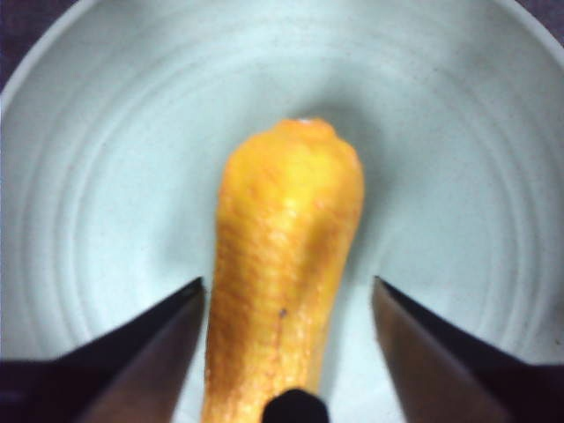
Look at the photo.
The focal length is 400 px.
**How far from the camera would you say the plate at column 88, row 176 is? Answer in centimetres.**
13.6 centimetres.

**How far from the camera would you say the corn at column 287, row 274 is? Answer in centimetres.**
10.4 centimetres.

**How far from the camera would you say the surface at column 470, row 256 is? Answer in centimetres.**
13.8 centimetres.

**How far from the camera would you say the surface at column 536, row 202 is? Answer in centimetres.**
12.9 centimetres.

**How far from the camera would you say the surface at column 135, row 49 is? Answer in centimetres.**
12.2 centimetres.

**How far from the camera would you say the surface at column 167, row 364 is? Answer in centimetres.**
10.1 centimetres.

